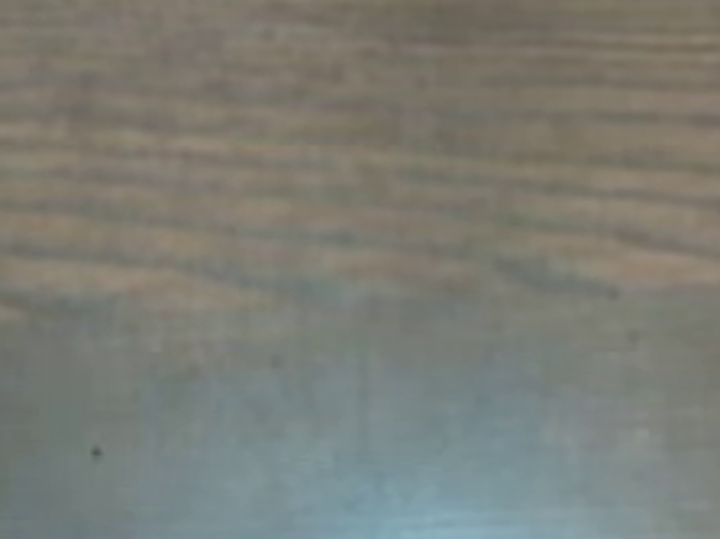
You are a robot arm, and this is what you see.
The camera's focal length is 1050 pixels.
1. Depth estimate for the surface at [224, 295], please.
Approximately 0.379 metres.
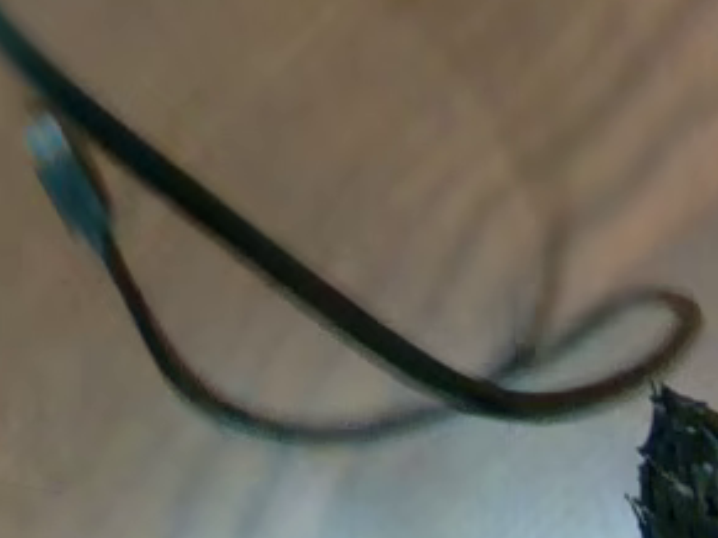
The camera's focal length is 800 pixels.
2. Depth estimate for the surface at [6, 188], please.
Approximately 0.252 metres.
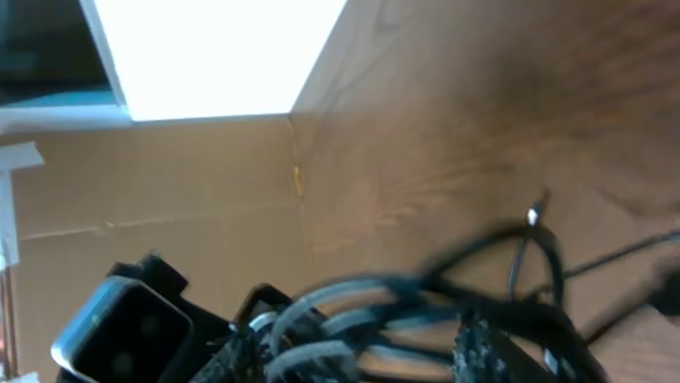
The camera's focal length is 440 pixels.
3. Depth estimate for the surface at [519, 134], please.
Approximately 0.370 metres.
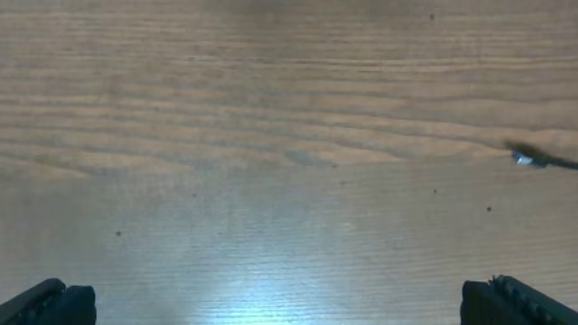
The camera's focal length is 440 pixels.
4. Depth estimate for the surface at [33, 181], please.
Approximately 0.363 metres.
